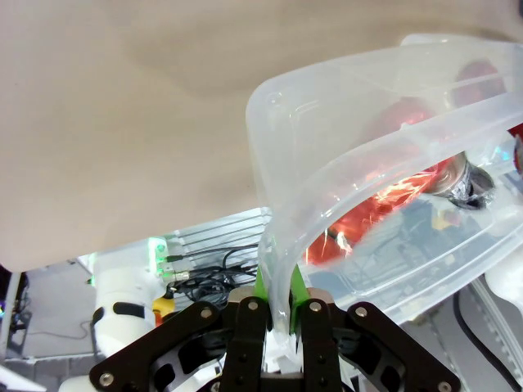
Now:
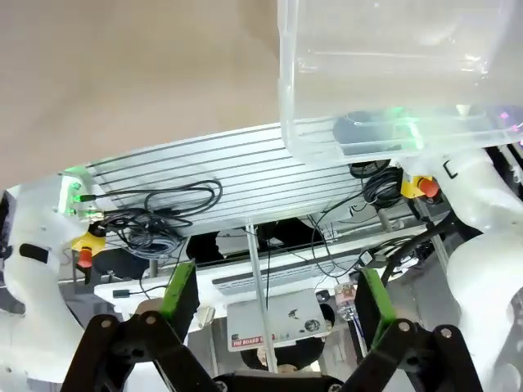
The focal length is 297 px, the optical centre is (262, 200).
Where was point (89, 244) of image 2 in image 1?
[158, 306]
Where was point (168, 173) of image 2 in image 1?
[246, 231]
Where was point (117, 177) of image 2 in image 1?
[199, 238]
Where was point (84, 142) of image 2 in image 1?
[227, 198]
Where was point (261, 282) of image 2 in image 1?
hidden
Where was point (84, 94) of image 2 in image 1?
[244, 155]
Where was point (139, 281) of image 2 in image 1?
hidden
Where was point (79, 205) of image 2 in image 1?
[165, 266]
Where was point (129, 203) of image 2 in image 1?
[206, 263]
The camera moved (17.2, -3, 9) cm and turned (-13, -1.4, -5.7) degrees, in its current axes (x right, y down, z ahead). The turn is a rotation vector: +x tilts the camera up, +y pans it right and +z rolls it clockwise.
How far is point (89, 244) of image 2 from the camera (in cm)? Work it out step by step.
Match in image 1: (158, 306)
Lens distortion: too large to triangulate
Depth: about 65.3 cm
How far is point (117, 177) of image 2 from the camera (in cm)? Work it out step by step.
Match in image 1: (199, 238)
Lens distortion: too large to triangulate
Depth: about 55.4 cm
